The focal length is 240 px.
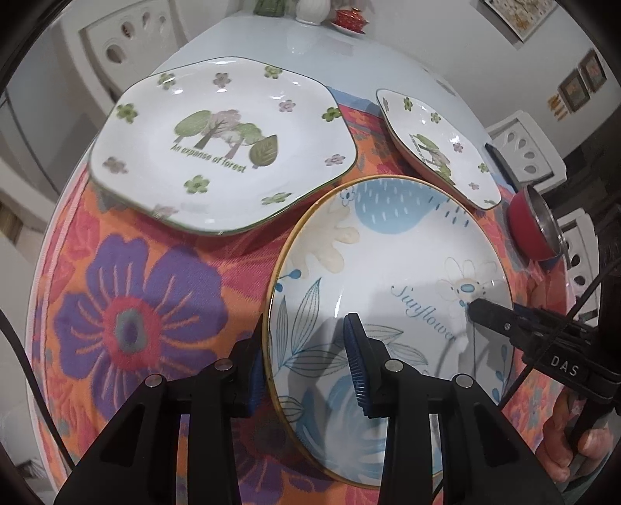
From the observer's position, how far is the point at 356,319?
115mm

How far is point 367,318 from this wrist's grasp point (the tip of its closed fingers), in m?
0.036

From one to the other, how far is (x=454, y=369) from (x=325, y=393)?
0.105 metres

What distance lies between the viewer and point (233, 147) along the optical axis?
15.7cm

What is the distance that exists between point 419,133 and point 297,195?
0.806ft

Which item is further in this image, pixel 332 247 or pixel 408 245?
pixel 408 245

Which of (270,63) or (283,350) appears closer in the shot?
(283,350)

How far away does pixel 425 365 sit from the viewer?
13.4 cm

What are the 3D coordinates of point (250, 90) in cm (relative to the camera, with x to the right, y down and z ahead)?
(-5.4, -15.7, 17.7)

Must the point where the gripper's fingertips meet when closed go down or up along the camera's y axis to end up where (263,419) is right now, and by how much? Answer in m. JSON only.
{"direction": "down", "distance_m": 0.050}

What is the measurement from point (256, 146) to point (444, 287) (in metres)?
0.178

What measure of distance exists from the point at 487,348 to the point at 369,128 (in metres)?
0.243

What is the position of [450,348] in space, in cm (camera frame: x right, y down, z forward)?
(10.4, 6.5, 14.3)

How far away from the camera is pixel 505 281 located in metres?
0.151

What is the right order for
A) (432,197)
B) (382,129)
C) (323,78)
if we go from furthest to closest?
1. (323,78)
2. (382,129)
3. (432,197)

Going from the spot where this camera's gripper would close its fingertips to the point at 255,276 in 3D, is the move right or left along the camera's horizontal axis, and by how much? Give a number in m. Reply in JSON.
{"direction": "left", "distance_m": 0.030}

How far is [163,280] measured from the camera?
0.376 feet

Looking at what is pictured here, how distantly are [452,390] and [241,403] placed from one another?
2.81 inches

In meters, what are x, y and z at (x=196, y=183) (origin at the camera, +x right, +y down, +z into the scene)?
(-0.073, -0.050, 0.139)

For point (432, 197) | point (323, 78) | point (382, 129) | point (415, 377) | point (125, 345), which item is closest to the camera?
point (415, 377)

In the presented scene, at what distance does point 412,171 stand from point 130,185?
0.789 feet

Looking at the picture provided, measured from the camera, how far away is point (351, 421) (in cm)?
10.6

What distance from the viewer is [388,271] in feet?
0.487

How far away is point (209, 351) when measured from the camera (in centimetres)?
11.0

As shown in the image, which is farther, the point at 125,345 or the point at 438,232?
the point at 438,232

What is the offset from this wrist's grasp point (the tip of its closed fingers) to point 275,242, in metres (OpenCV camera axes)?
(-0.020, -0.045, 0.013)

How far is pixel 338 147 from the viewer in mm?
155
